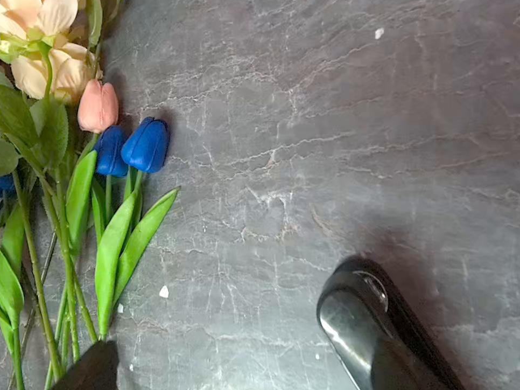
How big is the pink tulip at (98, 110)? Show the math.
Real size ≈ 4.2 cm
Endpoints: (93, 132), (105, 84)
Apparent size = √((105 − 93)² + (132 − 84)²) = 49 px
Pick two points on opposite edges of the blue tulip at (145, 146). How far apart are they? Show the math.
Real size ≈ 4.2 cm
Endpoints: (137, 169), (157, 119)
Apparent size = √((157 − 137)² + (169 − 119)²) = 54 px
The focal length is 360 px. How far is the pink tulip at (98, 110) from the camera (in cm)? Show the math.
Distance from the camera = focal length × real size / apparent size = 360 × 4.2 / 49 = 30.9 cm
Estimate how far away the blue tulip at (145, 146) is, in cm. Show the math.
Distance from the camera = focal length × real size / apparent size = 360 × 4.2 / 54 = 28.0 cm
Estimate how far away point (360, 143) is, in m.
0.24
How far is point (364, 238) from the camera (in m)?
0.23
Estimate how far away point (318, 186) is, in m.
0.25
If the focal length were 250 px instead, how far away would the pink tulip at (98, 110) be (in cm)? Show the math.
Distance from the camera = focal length × real size / apparent size = 250 × 4.2 / 49 = 21.4 cm
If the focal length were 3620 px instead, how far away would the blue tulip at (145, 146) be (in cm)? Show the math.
Distance from the camera = focal length × real size / apparent size = 3620 × 4.2 / 54 = 281.6 cm
